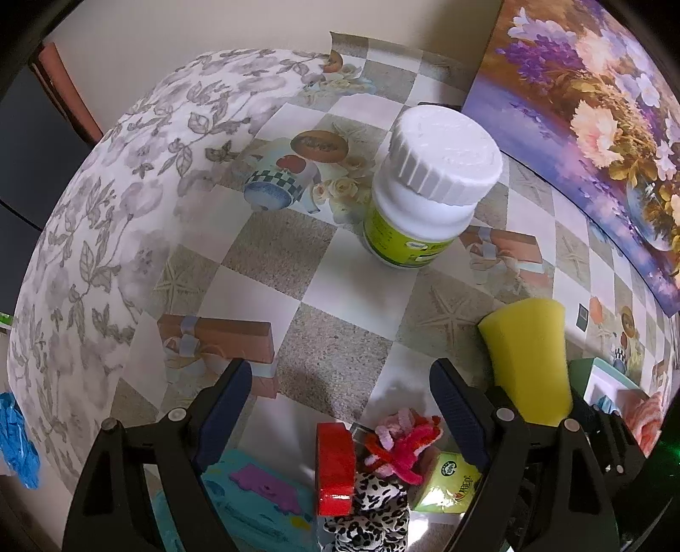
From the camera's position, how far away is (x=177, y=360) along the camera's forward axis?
15.9 cm

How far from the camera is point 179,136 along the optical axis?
21.6cm

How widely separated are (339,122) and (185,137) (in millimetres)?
171

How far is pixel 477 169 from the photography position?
85mm

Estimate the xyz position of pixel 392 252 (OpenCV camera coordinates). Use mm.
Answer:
(32, -24, 152)

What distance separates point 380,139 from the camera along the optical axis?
21.5 cm

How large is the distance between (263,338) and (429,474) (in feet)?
0.461

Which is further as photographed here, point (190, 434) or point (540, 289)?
point (540, 289)

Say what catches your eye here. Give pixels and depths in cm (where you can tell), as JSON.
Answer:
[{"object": "green-labelled small box", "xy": [451, 484], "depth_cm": 12.1}, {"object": "glossy red block", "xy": [336, 467], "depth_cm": 10.5}, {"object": "teal sheet", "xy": [255, 501]}]

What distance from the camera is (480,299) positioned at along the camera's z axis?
0.178m

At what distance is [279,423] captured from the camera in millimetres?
152

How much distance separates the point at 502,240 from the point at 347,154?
0.156 metres

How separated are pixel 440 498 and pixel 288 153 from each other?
0.963 ft

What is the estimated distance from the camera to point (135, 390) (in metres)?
0.150

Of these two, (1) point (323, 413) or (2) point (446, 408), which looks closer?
(2) point (446, 408)

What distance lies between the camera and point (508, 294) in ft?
0.589

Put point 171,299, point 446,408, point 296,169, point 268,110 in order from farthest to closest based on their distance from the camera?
point 268,110
point 296,169
point 171,299
point 446,408

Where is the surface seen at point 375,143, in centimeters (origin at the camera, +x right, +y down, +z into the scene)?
(3.4, -13.7, 21.3)
